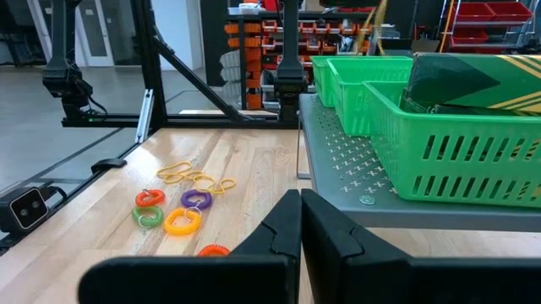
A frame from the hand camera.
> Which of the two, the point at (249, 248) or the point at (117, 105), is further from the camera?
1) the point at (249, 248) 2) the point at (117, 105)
2
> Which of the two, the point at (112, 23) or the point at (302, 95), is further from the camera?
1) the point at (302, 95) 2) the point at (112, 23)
2
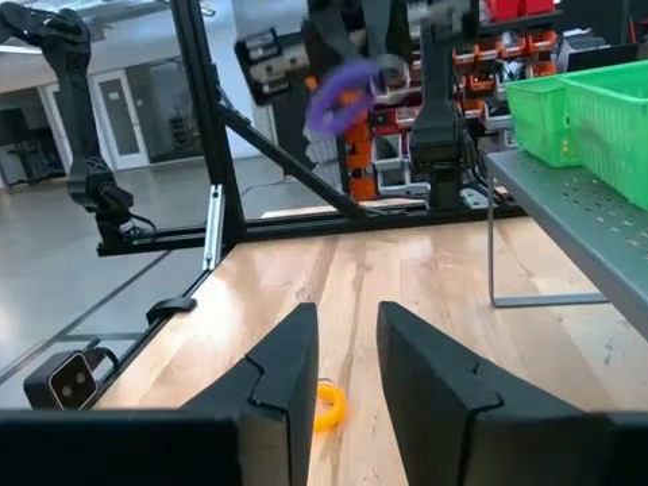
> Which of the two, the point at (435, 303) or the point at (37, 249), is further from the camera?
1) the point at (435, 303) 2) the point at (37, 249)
2
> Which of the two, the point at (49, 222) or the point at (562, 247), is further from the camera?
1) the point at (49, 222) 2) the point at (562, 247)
1
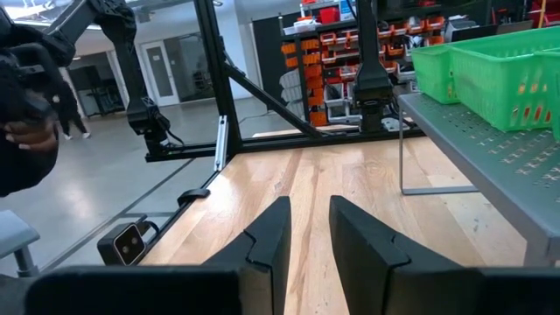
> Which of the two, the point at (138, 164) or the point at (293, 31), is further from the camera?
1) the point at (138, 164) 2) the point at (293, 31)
1
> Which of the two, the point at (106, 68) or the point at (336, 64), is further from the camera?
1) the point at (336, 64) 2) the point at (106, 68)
2
